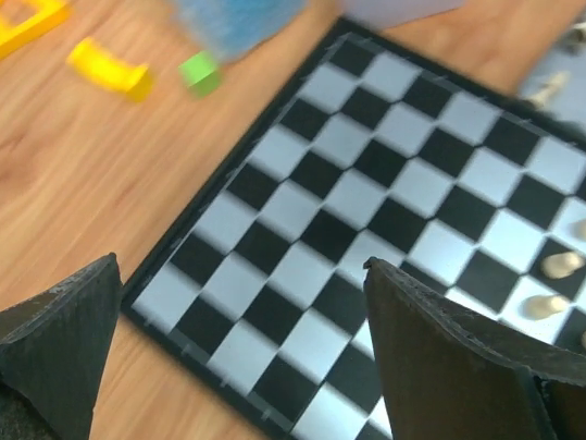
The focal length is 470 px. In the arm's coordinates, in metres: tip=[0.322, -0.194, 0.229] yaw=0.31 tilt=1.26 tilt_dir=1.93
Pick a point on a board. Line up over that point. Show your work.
Board: at (397, 166)
Spot straight below the gripper: (288, 335)
Error right in the picture ~ 0.087 m
Error up in the picture ~ 0.124 m
Picture right, in the arm's axes = (cos(yaw), sin(yaw)) = (cos(0.31), sin(0.31)) = (0.952, 0.305)
Picture up, in the arm's axes = (-sin(yaw), cos(yaw)) = (-0.305, 0.952)
Move = error right * picture right + error up * picture up = 0.087 * (0.952, 0.305) + 0.124 * (-0.305, 0.952) = (0.045, 0.145) m
Target = tip + move = (0.322, -0.194) + (0.045, 0.145) = (0.367, -0.049) m
Distance to move = sqrt(0.045**2 + 0.145**2) = 0.152 m
Already lined up (within 0.02 m)? 0.152 >= 0.02, so no
